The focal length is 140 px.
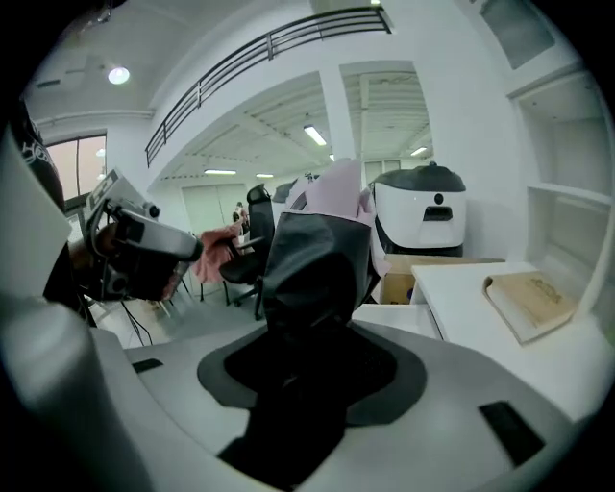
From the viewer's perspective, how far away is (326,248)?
75 millimetres

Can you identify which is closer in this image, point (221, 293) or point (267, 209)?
point (267, 209)

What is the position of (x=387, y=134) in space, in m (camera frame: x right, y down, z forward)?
(2.264, -3.310, 3.299)

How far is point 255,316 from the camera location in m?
1.294

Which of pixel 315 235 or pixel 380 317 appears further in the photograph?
pixel 380 317

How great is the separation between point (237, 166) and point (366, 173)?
4.980 metres

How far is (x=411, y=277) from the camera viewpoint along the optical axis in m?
0.477

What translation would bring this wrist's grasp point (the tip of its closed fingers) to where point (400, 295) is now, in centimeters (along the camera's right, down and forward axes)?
(38.0, 14.7, 42.3)

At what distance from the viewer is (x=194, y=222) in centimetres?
428.8

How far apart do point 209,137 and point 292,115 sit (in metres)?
1.675

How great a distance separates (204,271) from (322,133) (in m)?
3.841

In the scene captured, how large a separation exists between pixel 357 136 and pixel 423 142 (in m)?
2.502

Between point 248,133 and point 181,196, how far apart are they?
3.222 m

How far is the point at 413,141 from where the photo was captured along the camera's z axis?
141.30 inches

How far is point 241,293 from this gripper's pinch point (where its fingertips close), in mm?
1843

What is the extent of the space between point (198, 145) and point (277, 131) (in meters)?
1.714

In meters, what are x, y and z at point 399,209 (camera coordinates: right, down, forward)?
(0.471, -0.198, 0.685)

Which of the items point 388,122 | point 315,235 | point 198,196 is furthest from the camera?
point 198,196

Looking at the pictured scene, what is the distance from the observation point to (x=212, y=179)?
4.483 metres

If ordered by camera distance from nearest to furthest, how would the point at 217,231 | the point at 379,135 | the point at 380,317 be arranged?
the point at 380,317
the point at 217,231
the point at 379,135

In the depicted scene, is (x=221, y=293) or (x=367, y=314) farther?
(x=221, y=293)

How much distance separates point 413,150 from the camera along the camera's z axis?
4.338 meters

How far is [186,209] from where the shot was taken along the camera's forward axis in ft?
12.995

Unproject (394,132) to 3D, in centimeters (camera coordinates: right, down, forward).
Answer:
(240.6, -329.2, 314.8)

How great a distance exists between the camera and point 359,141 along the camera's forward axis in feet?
12.288

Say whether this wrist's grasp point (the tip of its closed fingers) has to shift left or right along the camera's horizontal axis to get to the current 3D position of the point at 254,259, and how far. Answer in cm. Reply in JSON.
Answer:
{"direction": "left", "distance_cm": 56.8}

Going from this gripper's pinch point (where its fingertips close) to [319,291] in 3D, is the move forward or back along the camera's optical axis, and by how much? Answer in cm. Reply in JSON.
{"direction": "back", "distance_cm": 3.0}
